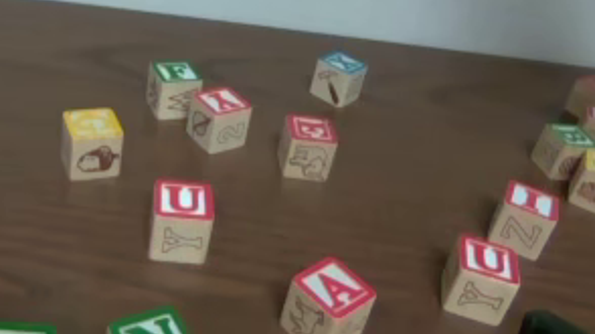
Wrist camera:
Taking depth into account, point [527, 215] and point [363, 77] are 17.7 cm apart.
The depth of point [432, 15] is 64.8 cm.
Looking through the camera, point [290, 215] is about 39.7 cm away.
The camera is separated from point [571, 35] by 68.8 cm.
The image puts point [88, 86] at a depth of 46.5 cm.
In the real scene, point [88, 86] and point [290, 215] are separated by 18.5 cm, point to point.
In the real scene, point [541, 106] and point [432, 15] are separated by 13.3 cm, point to point.
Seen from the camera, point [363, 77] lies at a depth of 52.4 cm.
